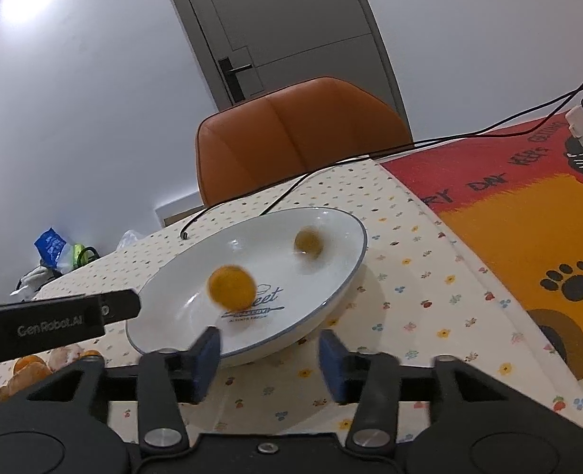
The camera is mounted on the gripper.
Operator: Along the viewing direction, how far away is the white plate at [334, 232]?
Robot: Roughly 30.5 cm.
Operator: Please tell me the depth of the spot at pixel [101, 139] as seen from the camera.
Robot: Roughly 165.6 cm.
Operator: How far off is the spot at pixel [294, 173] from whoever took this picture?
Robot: Roughly 76.2 cm.
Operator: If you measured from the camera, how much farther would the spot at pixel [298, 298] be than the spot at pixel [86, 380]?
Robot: Roughly 20.8 cm.
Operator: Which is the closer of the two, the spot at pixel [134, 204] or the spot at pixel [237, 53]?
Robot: The spot at pixel [237, 53].
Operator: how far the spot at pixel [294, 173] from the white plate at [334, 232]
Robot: Roughly 47.7 cm.
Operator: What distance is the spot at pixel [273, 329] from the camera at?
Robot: Roughly 25.3 cm.
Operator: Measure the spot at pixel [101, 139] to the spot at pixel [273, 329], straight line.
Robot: Roughly 182.1 cm.
